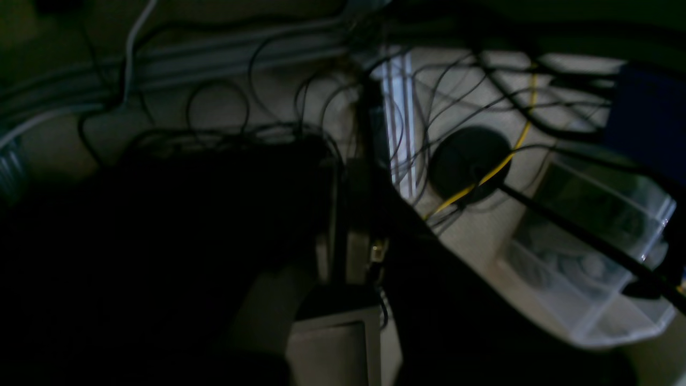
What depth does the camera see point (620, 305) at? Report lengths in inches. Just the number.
32.3
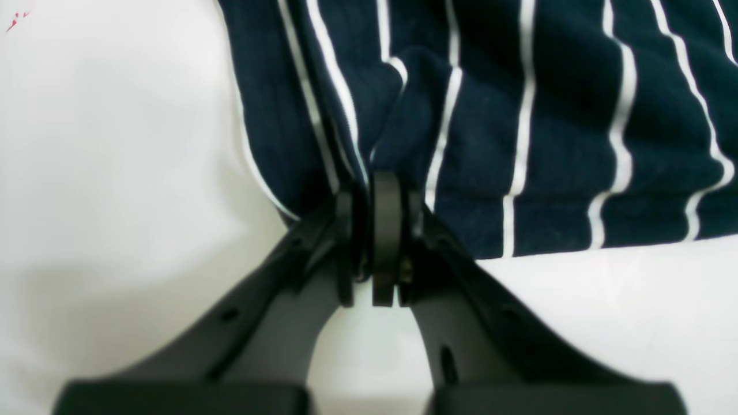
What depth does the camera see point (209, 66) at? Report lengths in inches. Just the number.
4.9
